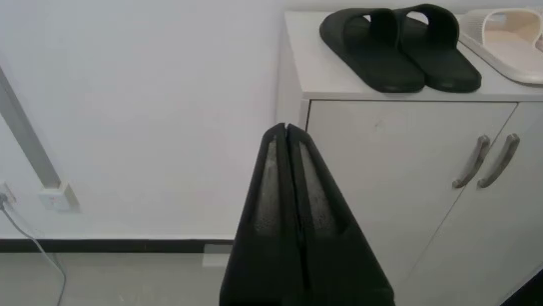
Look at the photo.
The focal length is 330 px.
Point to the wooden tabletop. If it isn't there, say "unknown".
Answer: unknown
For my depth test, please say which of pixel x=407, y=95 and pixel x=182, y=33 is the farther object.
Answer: pixel x=182, y=33
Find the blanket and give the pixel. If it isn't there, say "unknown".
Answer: unknown
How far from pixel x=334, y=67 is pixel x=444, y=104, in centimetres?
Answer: 11 cm
